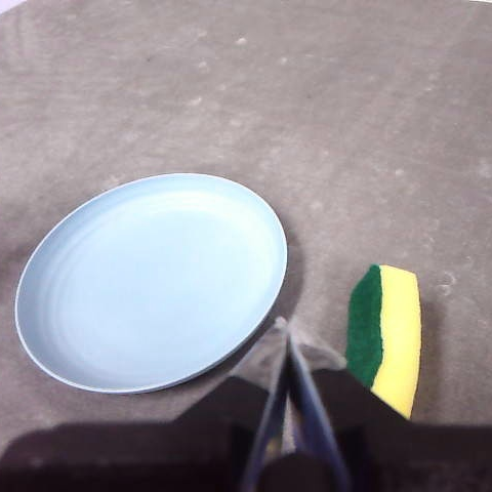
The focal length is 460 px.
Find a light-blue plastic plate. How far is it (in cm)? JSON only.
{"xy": [159, 276], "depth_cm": 35.9}
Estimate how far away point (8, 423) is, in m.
0.299
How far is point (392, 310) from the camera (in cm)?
25.9
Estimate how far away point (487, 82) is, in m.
0.495
